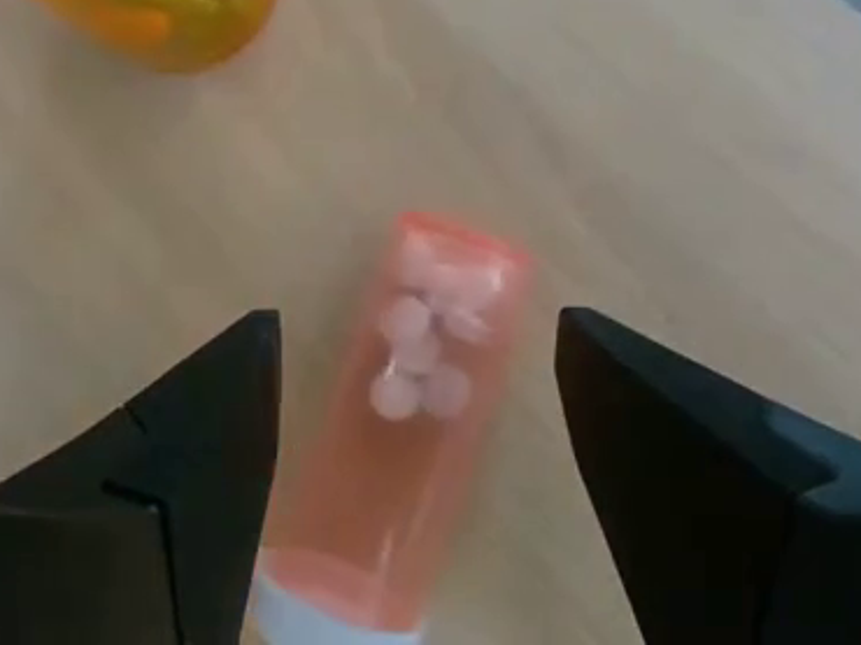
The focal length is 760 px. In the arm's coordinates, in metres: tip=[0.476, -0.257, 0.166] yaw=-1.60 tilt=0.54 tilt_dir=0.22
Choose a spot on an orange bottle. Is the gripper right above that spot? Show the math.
Orange bottle: at (382, 417)
Where the gripper would land: (443, 347)
Error right in the picture: about -0.011 m
Error up in the picture: about -0.012 m
Picture right, in the arm's axes = (cos(yaw), sin(yaw)) = (cos(-1.60), sin(-1.60)) = (-0.029, -1.000)
Picture up, in the arm's axes = (-sin(yaw), cos(yaw)) = (1.000, -0.029)
Move = error right * picture right + error up * picture up = -0.011 * (-0.029, -1.000) + (-0.012) * (1.000, -0.029) = (-0.012, 0.011) m
New position = tip + move = (0.476, -0.257) + (-0.012, 0.011) = (0.464, -0.246) m
Length of the move = sqrt((-0.012)^2 + 0.011^2) = 0.016 m
Lined up (within 0.02 m)? 0.016 < 0.02, so yes
